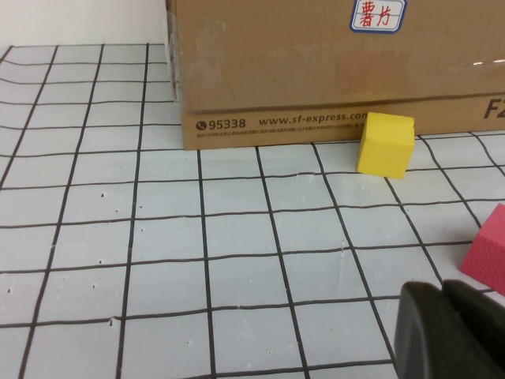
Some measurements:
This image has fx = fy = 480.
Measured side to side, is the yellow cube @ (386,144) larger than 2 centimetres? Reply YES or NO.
YES.
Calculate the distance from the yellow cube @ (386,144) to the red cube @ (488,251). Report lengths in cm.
My estimate is 10.8 centimetres.
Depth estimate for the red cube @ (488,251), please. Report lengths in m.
Approximately 0.284 metres.
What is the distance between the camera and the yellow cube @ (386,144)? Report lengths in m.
About 0.355 metres from the camera.
